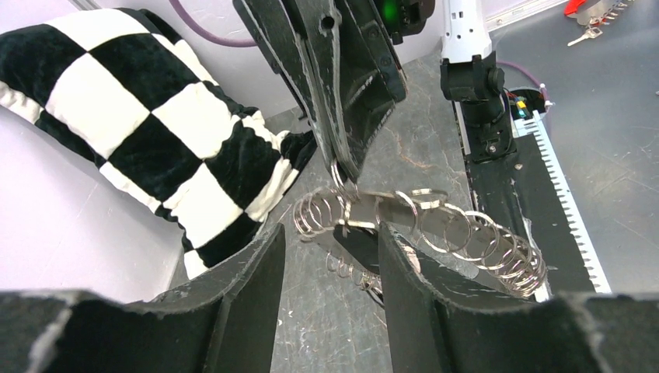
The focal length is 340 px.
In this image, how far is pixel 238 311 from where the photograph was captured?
0.253ft

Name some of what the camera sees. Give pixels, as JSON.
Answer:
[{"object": "keyring", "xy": [435, 225]}]

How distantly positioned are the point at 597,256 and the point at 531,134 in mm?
222

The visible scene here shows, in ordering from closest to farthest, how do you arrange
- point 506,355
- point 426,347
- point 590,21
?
point 506,355 < point 426,347 < point 590,21

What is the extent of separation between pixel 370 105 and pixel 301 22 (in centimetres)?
6.1

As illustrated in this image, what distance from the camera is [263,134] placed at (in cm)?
75.8

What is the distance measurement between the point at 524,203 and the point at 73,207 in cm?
84.6

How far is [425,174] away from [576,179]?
0.226 m

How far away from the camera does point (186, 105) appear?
69.9 cm

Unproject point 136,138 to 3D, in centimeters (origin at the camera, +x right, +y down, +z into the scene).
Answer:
(-39.6, -9.8, 66.6)

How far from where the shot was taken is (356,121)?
0.585 feet

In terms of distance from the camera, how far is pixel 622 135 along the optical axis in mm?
480

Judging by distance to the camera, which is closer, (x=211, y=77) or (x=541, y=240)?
(x=541, y=240)

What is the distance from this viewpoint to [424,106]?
2.339 ft

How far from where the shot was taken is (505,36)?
71.0cm

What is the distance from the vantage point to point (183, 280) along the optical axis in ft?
2.566

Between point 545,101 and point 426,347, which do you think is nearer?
point 426,347

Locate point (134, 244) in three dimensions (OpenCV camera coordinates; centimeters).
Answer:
(-46.9, 13.3, 78.3)
